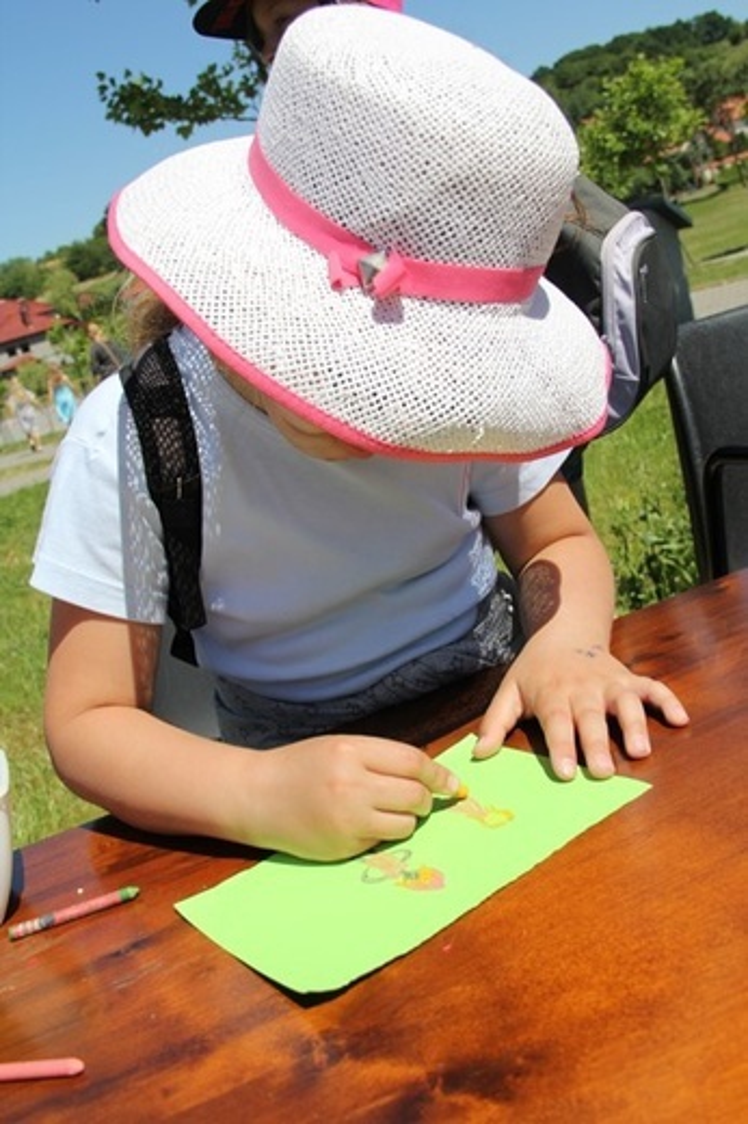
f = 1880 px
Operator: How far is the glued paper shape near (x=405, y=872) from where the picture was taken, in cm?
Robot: That's 95.3 cm.
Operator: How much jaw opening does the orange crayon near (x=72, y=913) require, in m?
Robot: Around 0.007 m, I'd say.
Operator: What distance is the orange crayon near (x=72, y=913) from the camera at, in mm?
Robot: It's about 986 mm away.
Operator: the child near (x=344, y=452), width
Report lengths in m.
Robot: Around 0.274 m, I'd say.
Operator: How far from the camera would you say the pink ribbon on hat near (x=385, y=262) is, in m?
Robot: The depth is 0.942 m.
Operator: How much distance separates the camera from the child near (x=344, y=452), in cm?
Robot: Estimated at 102.1 cm.
